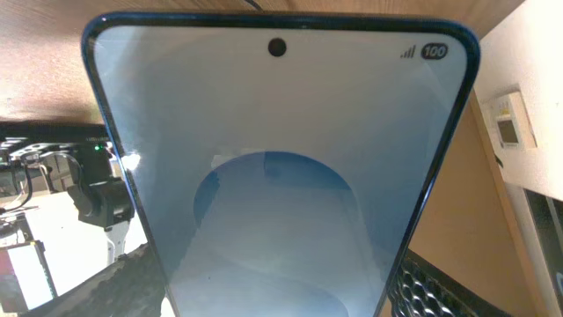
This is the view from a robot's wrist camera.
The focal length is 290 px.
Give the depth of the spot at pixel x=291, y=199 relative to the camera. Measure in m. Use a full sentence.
The depth of the spot at pixel x=291, y=199 is 0.076 m.
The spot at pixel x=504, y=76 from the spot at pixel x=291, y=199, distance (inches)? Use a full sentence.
The 3D distance between the spot at pixel x=504, y=76 and the spot at pixel x=291, y=199 comes to 29.1 in.
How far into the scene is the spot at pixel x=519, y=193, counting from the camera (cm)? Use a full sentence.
The camera is separated from the spot at pixel x=519, y=193 by 70.8 cm.
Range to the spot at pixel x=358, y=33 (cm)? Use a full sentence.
The distance from the camera to the spot at pixel x=358, y=33 is 5.5 cm.
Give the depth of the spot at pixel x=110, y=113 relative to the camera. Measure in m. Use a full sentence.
The spot at pixel x=110, y=113 has a depth from the camera of 0.065 m.
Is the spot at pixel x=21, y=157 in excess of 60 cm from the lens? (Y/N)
N
